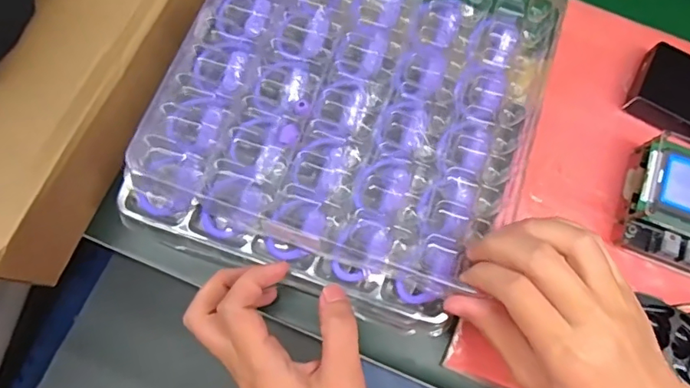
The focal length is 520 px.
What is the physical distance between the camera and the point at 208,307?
1.129 feet

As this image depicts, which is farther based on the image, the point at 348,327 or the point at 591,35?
the point at 591,35

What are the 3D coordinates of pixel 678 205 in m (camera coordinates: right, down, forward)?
(0.255, 0.008, 0.392)

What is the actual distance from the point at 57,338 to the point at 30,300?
11.0cm

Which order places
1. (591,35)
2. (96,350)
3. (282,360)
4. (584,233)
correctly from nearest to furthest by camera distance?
(584,233)
(282,360)
(591,35)
(96,350)

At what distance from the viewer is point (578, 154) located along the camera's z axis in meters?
0.444

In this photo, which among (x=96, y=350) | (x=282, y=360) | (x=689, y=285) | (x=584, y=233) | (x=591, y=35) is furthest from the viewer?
(x=96, y=350)

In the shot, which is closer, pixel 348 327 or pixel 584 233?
pixel 584 233

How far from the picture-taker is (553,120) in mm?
447

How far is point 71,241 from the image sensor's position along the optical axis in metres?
0.415

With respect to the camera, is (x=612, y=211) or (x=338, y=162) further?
(x=612, y=211)

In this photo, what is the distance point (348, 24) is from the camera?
0.404 m

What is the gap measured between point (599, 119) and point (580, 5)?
11.2cm

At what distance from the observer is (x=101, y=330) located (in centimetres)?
113.1

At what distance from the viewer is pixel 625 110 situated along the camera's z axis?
44.8cm

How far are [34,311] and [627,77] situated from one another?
112.4cm

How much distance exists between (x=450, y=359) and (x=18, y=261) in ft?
1.037

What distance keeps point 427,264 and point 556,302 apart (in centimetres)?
10.8

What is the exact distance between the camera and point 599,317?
28.4cm

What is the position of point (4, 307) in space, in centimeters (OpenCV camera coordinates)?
(-61.1, 20.2, 96.8)

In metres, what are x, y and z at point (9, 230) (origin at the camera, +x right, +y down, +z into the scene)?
(-0.218, 0.023, 0.348)

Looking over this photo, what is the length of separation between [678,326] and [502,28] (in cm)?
25.9

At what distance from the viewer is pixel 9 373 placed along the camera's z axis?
105.8 cm
